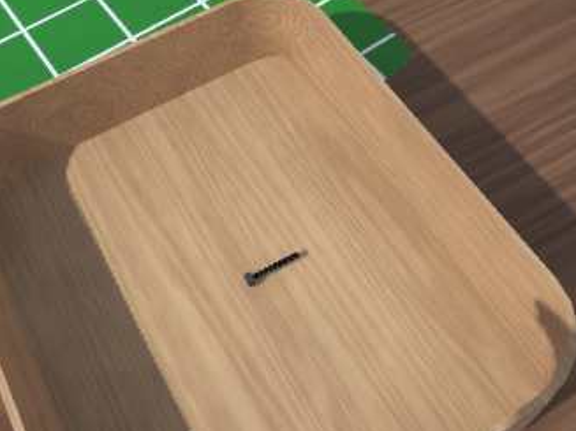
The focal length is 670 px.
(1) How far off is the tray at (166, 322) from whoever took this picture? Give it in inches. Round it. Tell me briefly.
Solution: The depth of the tray at (166, 322) is 11 inches.
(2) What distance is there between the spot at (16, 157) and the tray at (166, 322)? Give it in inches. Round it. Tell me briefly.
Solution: distance from the spot at (16, 157) to the tray at (166, 322) is roughly 4 inches
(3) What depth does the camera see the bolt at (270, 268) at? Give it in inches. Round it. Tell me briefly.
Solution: The distance between the lens and the bolt at (270, 268) is 11 inches.
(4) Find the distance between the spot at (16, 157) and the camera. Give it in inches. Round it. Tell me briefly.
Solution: Seen from the camera, the spot at (16, 157) lies at a depth of 12 inches.
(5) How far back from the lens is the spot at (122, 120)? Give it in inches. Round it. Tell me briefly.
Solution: The distance from the camera to the spot at (122, 120) is 13 inches.
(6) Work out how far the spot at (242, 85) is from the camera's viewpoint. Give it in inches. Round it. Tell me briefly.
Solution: The range from the camera to the spot at (242, 85) is 13 inches.
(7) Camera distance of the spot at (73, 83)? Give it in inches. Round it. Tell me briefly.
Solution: Looking through the camera, the spot at (73, 83) is about 12 inches away.
